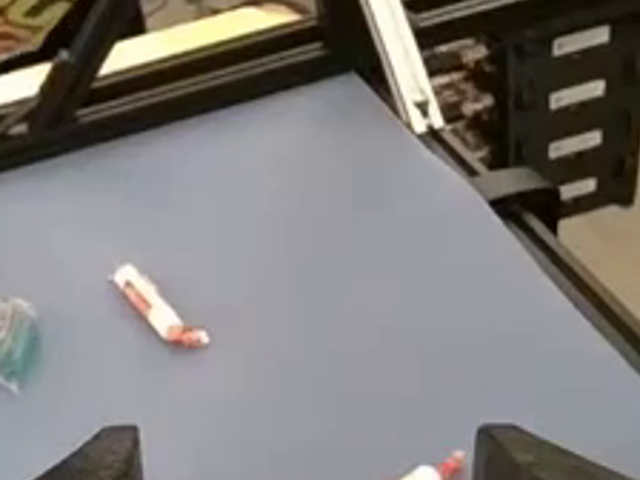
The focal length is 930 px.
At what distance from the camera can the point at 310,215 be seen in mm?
534

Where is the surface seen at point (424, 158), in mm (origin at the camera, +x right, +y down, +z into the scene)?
(60, -47, 568)

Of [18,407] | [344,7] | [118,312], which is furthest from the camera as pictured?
[344,7]

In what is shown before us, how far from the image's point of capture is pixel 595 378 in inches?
15.77

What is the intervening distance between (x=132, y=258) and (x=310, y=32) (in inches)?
10.32

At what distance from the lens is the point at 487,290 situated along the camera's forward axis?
458mm

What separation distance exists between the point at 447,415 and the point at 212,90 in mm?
347

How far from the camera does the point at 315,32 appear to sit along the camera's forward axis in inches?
27.58

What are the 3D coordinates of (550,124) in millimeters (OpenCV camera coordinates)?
(176, -88, 754)

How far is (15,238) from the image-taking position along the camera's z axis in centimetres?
55.5

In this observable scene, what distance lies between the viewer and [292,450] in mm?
385

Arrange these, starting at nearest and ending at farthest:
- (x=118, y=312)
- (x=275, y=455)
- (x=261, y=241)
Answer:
(x=275, y=455), (x=118, y=312), (x=261, y=241)

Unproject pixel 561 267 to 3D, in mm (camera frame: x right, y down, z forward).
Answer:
(119, 14, 477)

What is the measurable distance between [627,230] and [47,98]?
148.0cm

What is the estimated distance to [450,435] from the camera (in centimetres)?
38.2

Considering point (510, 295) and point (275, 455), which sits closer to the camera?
point (275, 455)

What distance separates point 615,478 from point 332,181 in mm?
474

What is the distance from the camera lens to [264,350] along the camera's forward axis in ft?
1.448

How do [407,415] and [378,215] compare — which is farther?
[378,215]

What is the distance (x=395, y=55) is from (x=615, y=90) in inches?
8.95

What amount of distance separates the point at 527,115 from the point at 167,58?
0.280 metres

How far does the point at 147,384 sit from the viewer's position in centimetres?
43.1

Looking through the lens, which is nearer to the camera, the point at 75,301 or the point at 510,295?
the point at 510,295
